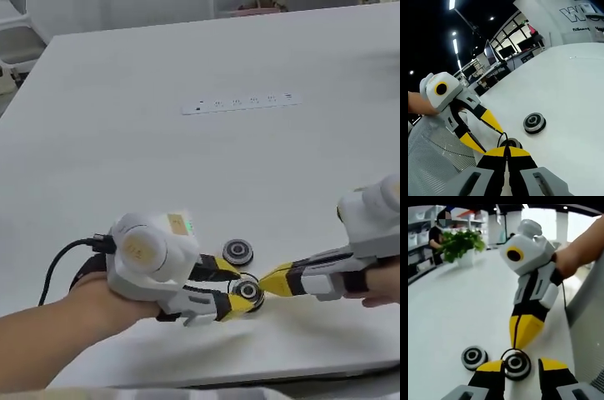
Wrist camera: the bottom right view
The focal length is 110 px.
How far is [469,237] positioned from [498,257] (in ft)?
1.17

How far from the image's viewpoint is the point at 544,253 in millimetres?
138

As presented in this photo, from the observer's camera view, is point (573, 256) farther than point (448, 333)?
No

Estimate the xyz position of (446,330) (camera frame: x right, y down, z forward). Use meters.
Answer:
(-0.145, 0.064, 0.231)

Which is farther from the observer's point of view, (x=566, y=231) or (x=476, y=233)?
(x=566, y=231)

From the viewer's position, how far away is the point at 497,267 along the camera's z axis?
627 mm

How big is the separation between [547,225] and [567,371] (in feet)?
17.54

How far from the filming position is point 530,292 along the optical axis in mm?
169

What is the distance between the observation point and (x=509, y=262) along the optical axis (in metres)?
0.17

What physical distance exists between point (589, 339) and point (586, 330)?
0.03 meters

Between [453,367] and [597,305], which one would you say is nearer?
[453,367]

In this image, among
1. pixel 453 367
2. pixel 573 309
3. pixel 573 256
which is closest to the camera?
pixel 453 367

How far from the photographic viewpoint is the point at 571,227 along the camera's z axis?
339.7 centimetres

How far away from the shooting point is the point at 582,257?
0.599 ft

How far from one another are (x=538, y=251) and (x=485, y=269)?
0.52 meters

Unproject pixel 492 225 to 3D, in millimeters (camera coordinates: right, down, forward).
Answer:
(-724, -3475, 4107)

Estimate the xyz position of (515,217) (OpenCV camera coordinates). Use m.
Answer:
(0.276, -3.904, 3.976)

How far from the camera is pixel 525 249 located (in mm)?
144

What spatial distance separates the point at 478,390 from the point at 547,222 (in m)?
5.42

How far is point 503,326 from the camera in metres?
0.23

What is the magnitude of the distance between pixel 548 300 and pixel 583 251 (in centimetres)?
16.6

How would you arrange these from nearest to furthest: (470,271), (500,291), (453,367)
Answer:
(453,367), (500,291), (470,271)

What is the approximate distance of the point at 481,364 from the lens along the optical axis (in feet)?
0.46
